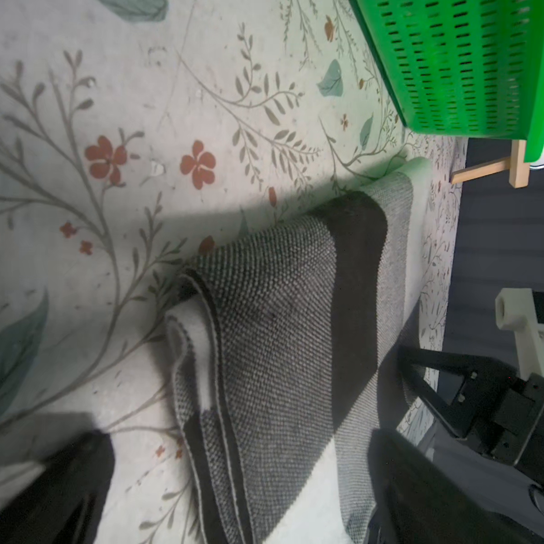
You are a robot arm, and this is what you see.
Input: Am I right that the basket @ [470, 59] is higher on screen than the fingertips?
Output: yes
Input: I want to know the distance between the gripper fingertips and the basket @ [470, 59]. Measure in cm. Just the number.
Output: 24.2
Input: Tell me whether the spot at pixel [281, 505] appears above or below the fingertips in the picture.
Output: below
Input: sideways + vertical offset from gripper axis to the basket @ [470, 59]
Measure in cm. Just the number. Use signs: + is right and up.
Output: 14.4, 11.2
